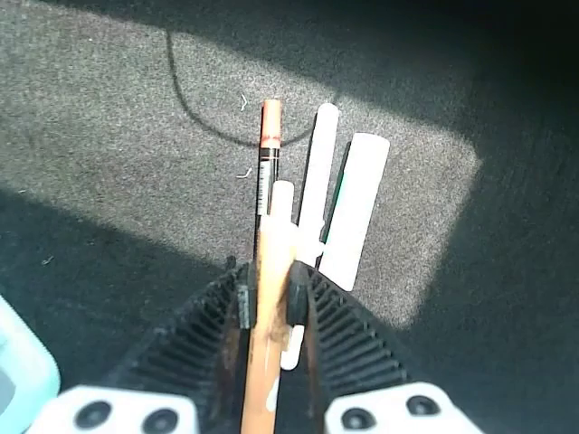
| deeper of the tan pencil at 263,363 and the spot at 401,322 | the spot at 401,322 |
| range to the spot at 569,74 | 0.244 meters |
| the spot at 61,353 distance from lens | 0.220 meters |
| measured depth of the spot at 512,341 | 0.244 meters |
